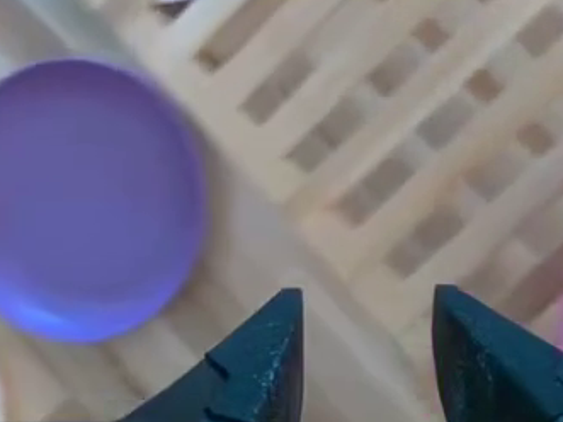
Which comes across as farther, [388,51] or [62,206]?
[62,206]

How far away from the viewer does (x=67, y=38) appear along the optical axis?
0.42 m

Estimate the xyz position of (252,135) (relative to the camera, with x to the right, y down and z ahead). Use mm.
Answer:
(-11, -29, 217)

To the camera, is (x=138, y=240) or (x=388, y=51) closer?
(x=388, y=51)

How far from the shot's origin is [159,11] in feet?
0.73

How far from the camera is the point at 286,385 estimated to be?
0.244 feet

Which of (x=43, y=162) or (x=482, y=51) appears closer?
(x=482, y=51)

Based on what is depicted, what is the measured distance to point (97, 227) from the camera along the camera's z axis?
416mm

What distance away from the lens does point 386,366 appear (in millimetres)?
377

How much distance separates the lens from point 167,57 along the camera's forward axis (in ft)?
0.73

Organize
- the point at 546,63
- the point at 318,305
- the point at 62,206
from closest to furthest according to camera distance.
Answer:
the point at 546,63 < the point at 318,305 < the point at 62,206

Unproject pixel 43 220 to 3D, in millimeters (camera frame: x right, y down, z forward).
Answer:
(-178, 7, 426)

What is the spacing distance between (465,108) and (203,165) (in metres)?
0.18

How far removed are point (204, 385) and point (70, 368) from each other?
401mm

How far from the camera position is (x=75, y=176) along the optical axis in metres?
0.42

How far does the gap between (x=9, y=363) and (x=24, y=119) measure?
187 mm

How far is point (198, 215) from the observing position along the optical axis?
1.294 feet

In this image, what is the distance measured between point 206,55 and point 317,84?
0.05 meters

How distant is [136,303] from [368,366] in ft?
0.56

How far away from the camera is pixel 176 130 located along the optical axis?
384 mm

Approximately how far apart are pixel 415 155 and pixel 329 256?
0.18 metres

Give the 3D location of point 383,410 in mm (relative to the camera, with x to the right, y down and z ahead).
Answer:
(72, 140, 379)

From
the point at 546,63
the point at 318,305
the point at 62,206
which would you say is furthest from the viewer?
the point at 62,206
